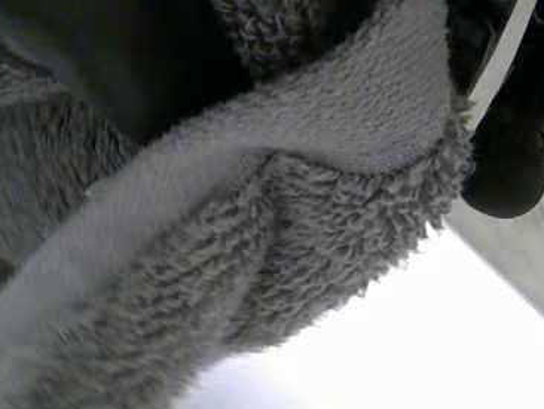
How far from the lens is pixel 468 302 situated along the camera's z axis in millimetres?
498

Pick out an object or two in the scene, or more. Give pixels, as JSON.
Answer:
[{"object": "towel", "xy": [144, 317]}]

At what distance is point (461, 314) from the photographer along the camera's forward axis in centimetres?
47.2

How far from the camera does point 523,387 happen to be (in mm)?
425

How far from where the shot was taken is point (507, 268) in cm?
59.3

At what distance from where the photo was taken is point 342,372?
1.078 ft

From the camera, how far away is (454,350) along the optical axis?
0.416 metres

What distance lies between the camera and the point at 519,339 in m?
0.491

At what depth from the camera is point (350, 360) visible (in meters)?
0.341
